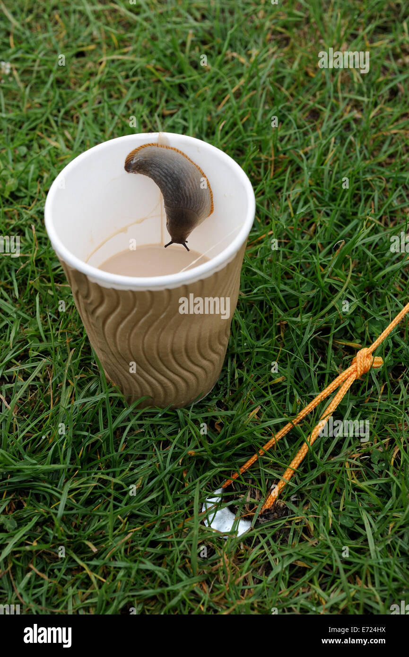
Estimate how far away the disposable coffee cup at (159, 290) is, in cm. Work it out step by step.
Endpoints: (148, 132), (150, 406)
Real size ≈ 12.5 cm
Size in the image = √((150 - 148)² + (406 - 132)²) = 274 px
Focal length ≈ 960 px
Distance = focal length × real size / size in the image = 960 × 12.5 / 274 = 43.8 cm
